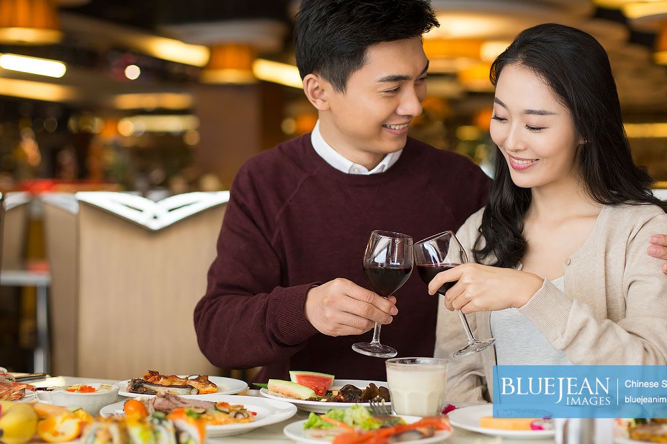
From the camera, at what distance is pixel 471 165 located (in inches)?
93.2

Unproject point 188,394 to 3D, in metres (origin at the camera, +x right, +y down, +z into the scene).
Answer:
(-0.25, 0.30, 1.55)

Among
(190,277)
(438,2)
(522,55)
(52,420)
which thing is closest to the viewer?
(52,420)

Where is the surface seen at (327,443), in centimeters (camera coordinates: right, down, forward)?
(-1, 29, 118)

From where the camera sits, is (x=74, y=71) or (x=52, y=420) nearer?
(x=52, y=420)

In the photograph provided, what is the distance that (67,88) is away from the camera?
15.1m

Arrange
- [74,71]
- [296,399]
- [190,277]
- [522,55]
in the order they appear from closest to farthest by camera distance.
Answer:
[296,399]
[522,55]
[190,277]
[74,71]

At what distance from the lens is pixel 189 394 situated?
1.55 meters

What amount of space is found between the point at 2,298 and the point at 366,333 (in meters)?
4.31

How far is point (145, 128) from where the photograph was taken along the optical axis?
18616mm

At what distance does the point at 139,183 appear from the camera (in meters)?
11.6

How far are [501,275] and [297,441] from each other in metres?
0.46

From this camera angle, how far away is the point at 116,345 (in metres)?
2.34

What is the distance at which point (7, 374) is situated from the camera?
1773 millimetres

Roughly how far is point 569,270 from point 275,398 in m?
0.66

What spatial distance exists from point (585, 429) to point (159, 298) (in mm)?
1501

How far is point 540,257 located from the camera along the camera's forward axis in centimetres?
190

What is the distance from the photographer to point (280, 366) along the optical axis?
7.04ft

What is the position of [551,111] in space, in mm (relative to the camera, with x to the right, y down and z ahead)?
(429, -218, 1737)

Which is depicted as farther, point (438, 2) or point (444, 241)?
point (438, 2)

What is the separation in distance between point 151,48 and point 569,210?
10939 mm

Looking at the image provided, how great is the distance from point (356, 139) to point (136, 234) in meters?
0.68
